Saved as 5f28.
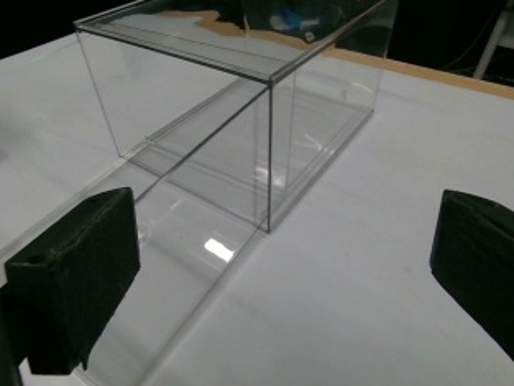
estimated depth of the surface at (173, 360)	18.4 cm.
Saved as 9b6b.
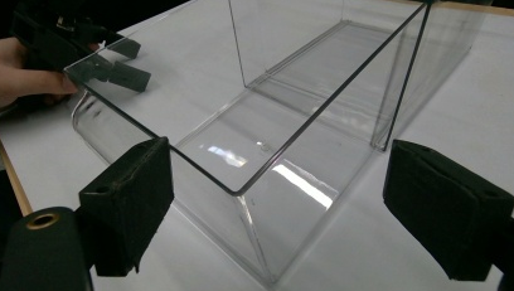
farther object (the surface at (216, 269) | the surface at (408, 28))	The surface at (216, 269).
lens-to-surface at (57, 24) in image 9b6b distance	26.8 cm.
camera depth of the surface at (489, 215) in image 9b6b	6.4 cm.
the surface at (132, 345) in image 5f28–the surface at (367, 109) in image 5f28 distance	26.8 cm.
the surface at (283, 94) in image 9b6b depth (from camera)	27.4 cm.
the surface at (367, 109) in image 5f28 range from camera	32.6 cm.
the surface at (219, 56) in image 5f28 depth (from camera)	19.1 cm.
